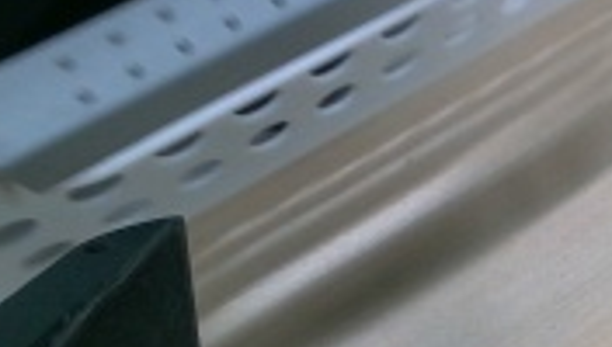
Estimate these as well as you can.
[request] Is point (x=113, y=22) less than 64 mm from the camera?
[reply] No.
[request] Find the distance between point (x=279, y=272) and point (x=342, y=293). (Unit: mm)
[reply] 14 mm.
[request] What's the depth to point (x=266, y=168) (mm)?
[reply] 166 mm.
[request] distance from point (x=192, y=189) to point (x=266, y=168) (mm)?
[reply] 18 mm.
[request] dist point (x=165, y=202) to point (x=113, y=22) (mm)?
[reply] 66 mm.
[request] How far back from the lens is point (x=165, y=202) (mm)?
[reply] 153 mm.
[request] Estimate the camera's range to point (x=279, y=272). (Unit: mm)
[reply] 167 mm.
